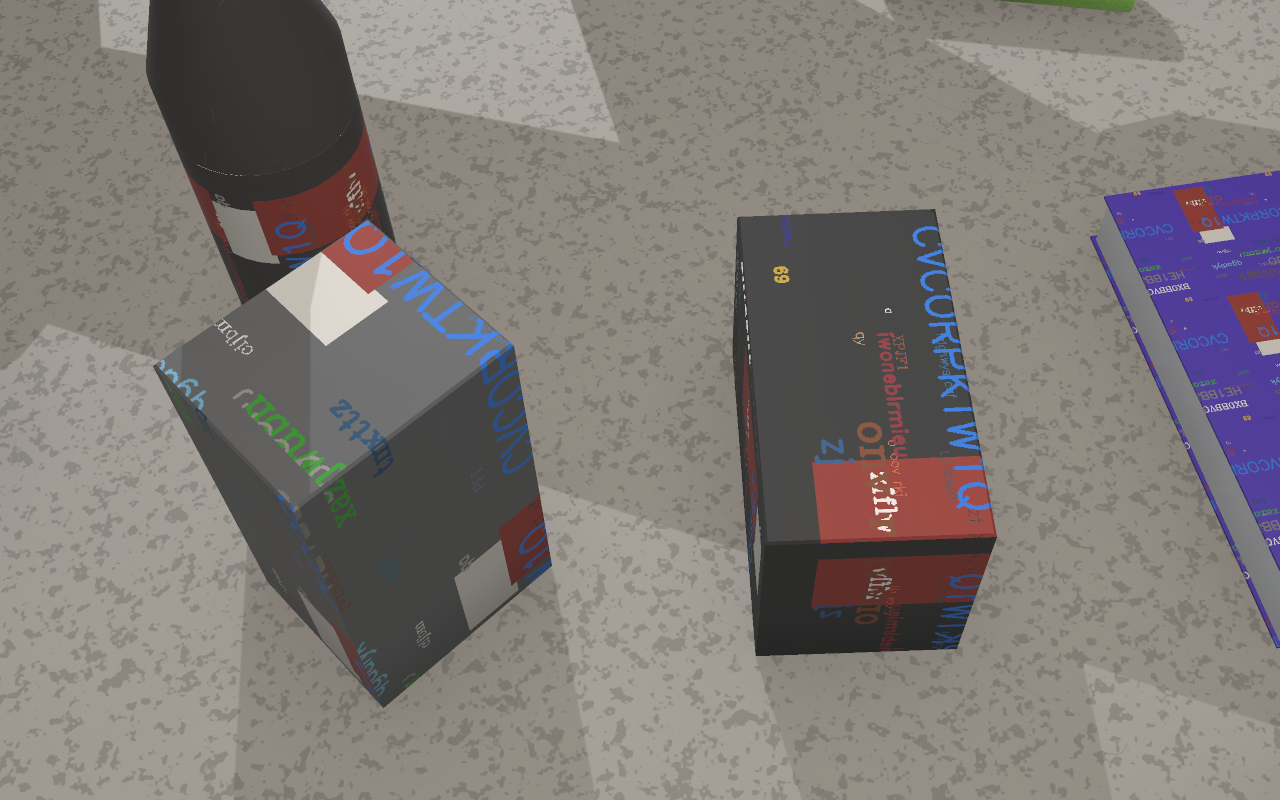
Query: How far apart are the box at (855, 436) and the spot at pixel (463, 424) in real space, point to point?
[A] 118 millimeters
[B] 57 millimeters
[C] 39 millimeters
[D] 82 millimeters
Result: [A]
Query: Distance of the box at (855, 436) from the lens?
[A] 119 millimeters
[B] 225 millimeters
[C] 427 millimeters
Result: [C]
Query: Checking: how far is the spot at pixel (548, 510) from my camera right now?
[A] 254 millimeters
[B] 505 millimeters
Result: [B]
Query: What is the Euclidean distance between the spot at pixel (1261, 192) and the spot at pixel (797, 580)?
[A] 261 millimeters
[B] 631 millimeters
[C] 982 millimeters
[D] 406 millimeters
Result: [A]
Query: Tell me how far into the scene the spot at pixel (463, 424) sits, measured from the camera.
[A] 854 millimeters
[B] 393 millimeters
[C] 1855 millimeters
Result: [B]
